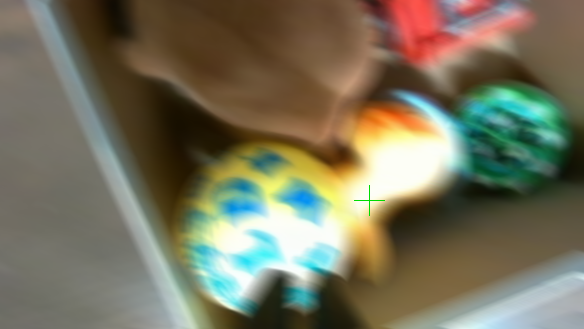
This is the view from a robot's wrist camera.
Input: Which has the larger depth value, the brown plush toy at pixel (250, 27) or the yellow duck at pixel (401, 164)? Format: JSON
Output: {"value": "yellow duck"}
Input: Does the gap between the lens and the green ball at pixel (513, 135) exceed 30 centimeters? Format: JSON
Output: {"value": false}
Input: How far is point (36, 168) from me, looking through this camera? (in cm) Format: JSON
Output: {"value_cm": 24.2}
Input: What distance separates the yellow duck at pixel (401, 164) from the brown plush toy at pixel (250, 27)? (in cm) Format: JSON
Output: {"value_cm": 8.9}
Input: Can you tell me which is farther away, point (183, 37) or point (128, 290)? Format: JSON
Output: {"value": "point (128, 290)"}
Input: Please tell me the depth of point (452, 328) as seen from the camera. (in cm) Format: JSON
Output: {"value_cm": 16.4}
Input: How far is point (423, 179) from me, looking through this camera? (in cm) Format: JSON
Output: {"value_cm": 19.6}
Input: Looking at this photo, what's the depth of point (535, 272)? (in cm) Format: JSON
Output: {"value_cm": 16.8}
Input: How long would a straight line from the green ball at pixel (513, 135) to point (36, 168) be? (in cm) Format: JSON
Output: {"value_cm": 25.3}
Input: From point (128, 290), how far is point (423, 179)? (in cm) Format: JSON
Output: {"value_cm": 17.7}
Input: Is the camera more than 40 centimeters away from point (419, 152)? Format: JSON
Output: {"value": false}
